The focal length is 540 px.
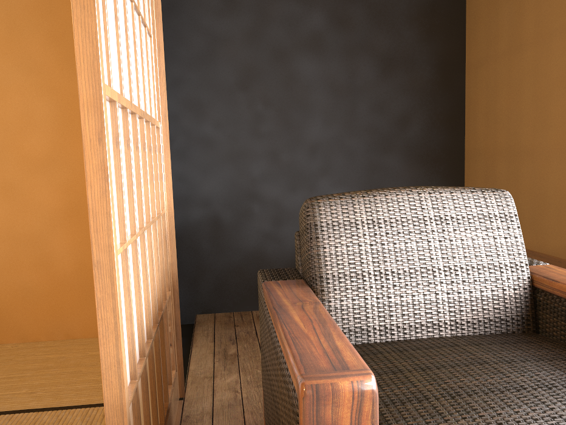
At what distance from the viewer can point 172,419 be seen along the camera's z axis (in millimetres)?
1715

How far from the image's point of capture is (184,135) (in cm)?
299

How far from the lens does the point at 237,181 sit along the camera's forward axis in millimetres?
3050

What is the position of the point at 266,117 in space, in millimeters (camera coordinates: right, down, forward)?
(-91, -534, 3038)

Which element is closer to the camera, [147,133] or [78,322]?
[147,133]

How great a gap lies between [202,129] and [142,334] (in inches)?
75.2

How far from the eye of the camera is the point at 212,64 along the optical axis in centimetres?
298

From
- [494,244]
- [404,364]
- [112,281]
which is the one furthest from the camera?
[494,244]

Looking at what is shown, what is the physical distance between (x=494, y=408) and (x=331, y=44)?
2457mm

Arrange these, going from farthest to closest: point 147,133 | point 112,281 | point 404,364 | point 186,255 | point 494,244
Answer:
1. point 186,255
2. point 147,133
3. point 494,244
4. point 404,364
5. point 112,281

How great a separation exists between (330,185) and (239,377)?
134 centimetres

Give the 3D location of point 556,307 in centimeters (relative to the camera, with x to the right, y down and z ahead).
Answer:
(71, 25, 140)

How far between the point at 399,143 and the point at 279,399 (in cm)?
226

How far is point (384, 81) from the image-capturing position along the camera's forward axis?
3.10 meters

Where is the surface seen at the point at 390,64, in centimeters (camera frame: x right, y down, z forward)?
(61, -84, 309)

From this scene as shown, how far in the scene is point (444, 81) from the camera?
3140 millimetres

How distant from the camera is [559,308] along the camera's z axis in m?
1.39

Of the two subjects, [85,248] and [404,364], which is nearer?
[404,364]

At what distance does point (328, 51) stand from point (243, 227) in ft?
3.59

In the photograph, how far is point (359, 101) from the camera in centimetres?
309

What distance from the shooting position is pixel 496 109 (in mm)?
2821

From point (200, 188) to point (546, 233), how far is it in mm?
1768

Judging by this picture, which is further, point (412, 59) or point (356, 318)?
point (412, 59)
